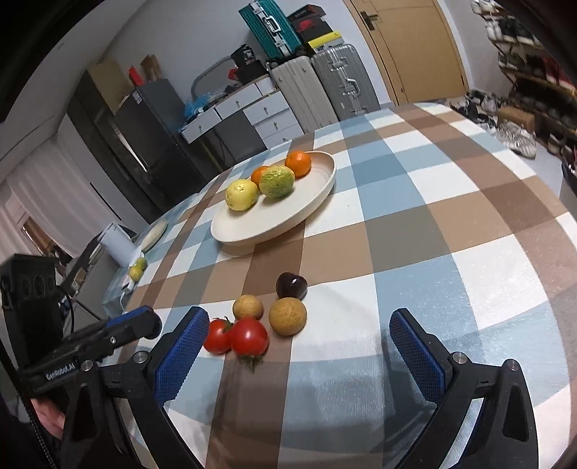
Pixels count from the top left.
the point at column 387, row 404 camera distance:
9.7 cm
range to the point at column 170, row 182:
198.4 cm
the point at column 285, row 250 depth estimate:
23.3 cm
distance camera to the point at column 134, row 214:
248.1 cm
the point at column 217, row 166 distance to camera:
207.4 cm
closest to lens, the point at column 154, row 362 or the point at column 352, row 297:
The point at column 154, row 362
